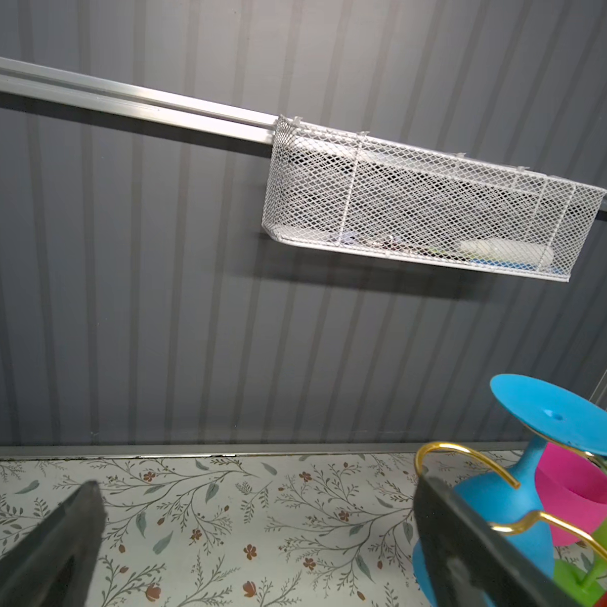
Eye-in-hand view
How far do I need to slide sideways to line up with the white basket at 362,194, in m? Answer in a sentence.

The lateral move that lines the hand up with the white basket at 362,194 is 0.108 meters right.

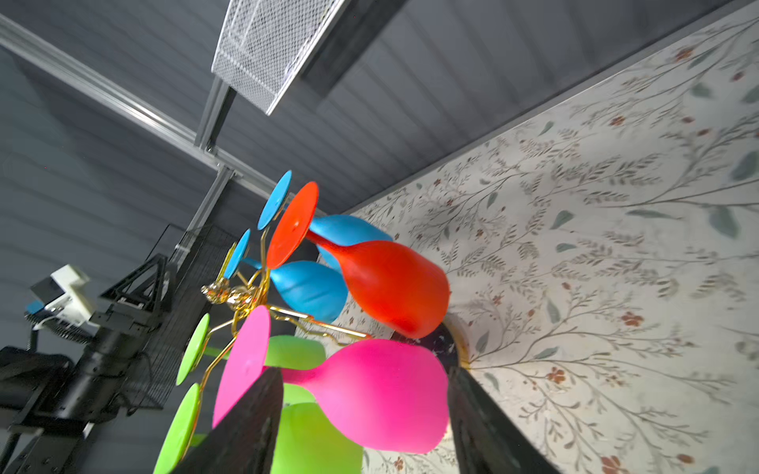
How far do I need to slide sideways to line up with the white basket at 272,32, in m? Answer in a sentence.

The lateral move that lines the hand up with the white basket at 272,32 is 0.127 meters left.

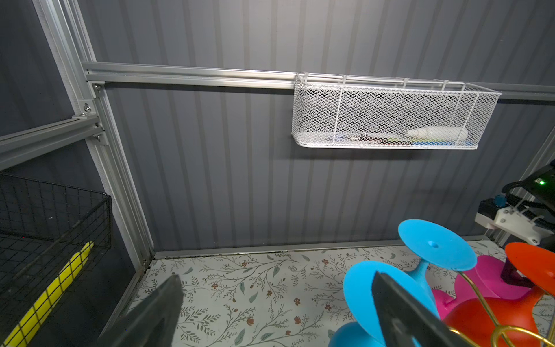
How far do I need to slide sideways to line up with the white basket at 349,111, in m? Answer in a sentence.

The lateral move that lines the hand up with the white basket at 349,111 is 0.136 meters right.

